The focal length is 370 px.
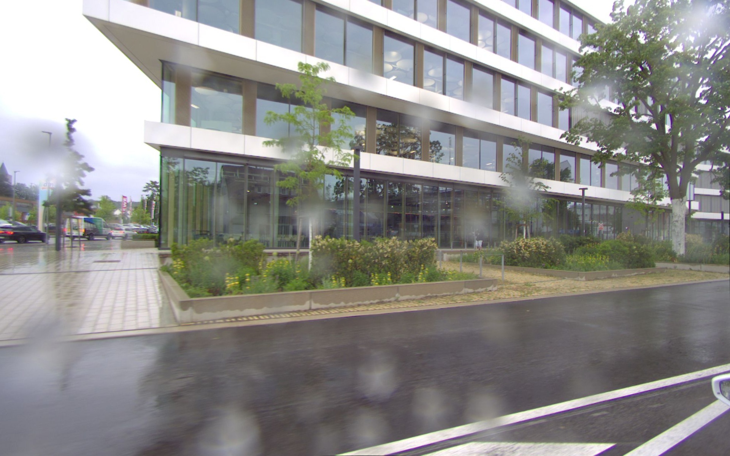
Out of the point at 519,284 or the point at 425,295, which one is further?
the point at 519,284

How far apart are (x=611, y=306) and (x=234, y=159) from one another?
62.9 feet

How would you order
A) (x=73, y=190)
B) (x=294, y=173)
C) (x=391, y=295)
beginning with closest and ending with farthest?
(x=391, y=295)
(x=294, y=173)
(x=73, y=190)

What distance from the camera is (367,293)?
25.0 ft

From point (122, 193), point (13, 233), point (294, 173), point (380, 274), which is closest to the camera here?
point (380, 274)

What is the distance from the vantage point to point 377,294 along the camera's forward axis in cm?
768

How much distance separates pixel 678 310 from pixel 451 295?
18.0 m

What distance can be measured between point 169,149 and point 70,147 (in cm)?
888

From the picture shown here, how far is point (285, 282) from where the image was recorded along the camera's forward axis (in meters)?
8.26

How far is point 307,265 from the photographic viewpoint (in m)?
11.2

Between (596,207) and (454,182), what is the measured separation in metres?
22.0

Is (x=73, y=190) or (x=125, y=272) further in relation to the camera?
(x=73, y=190)

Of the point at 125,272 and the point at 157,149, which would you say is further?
the point at 157,149

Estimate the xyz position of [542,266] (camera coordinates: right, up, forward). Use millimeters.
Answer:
(6077, -1198, 13037)

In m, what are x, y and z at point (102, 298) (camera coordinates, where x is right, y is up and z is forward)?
(-4.99, -1.23, 7.03)

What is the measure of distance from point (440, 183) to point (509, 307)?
15613 mm

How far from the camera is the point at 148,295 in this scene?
24.3ft

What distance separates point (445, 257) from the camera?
678 inches

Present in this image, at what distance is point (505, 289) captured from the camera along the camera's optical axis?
9.26 m

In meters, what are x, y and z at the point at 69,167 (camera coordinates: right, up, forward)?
(-17.91, 3.68, 22.45)

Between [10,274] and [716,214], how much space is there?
9585 centimetres

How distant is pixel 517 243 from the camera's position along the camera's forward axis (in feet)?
49.1

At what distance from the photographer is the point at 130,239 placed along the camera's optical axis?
2397cm
